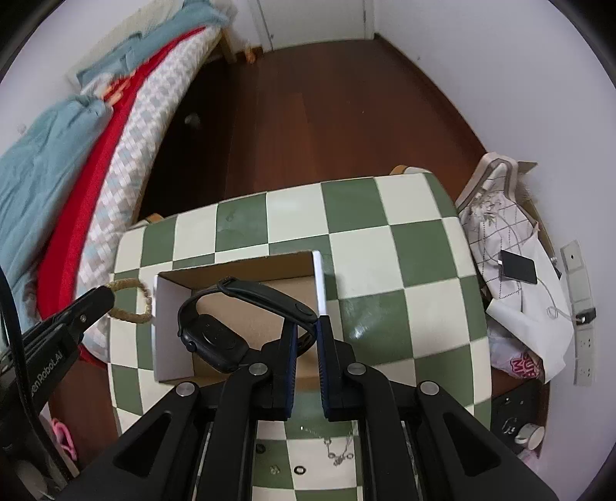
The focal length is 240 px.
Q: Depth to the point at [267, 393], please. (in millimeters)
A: roughly 68 mm
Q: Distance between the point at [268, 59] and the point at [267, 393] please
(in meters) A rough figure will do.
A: roughly 2.09 m
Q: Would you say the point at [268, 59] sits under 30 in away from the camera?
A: no
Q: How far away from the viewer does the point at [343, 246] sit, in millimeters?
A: roughly 284 mm
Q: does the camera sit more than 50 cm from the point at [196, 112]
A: yes
